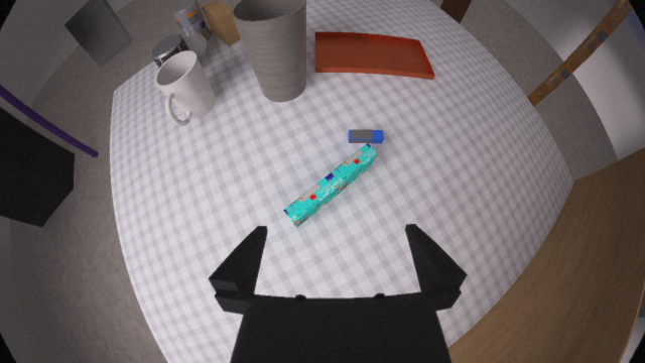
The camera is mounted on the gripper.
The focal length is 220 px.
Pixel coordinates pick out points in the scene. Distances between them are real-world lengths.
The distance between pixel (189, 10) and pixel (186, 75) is 10.0 inches.
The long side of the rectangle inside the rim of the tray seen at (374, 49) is 9.9 inches.
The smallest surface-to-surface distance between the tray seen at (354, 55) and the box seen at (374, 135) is 5.7 inches.
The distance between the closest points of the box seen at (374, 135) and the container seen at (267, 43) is 4.6 inches.
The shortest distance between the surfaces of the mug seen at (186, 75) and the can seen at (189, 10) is 6.9 inches.
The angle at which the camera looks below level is 73 deg.
